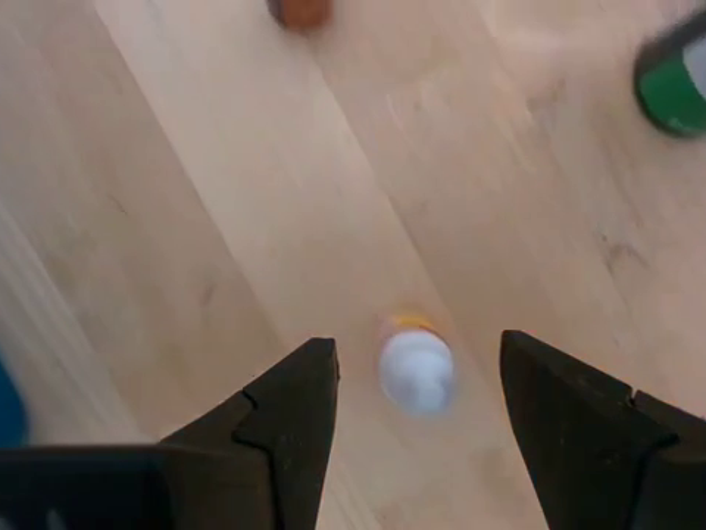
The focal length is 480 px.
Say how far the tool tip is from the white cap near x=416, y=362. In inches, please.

0.3 inches

